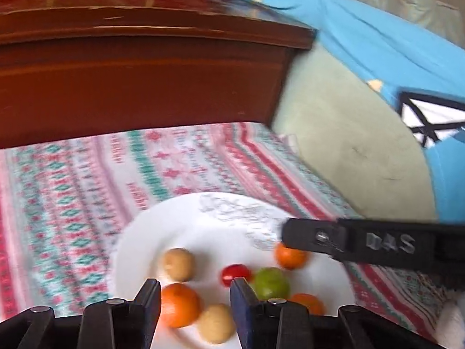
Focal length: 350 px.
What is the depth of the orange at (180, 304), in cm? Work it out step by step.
Actual size ≈ 3.0 cm
Endpoints: (180, 283), (180, 327)
Size in the image = 327 − 283 = 44 px
Depth = focal length × actual size / size in the image = 350 × 3.0 / 44 = 23.9 cm
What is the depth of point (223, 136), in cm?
43.8
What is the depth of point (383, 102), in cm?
33.9
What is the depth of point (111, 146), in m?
0.37
